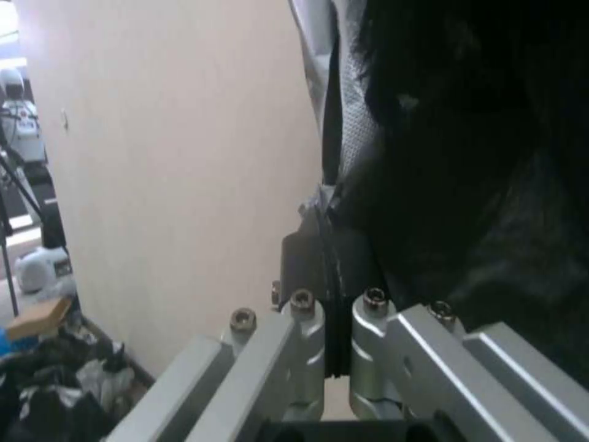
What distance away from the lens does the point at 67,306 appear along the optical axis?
5.343 feet

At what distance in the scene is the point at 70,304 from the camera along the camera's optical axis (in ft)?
5.416

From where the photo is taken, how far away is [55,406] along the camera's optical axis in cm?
77.5

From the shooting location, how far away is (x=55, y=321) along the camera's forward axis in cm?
151.9

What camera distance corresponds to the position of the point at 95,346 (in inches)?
44.80

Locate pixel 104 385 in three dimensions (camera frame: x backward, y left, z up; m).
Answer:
(-0.965, 0.625, -0.403)

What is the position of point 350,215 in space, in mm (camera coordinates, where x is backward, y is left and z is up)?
(-140, -25, 2)

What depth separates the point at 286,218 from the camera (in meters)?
0.454

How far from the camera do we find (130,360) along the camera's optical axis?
1.132 metres

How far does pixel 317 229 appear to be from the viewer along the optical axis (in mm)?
134

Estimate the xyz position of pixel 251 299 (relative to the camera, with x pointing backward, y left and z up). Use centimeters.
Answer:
(-55.4, 8.1, -11.0)

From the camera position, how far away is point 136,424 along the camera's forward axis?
61 mm
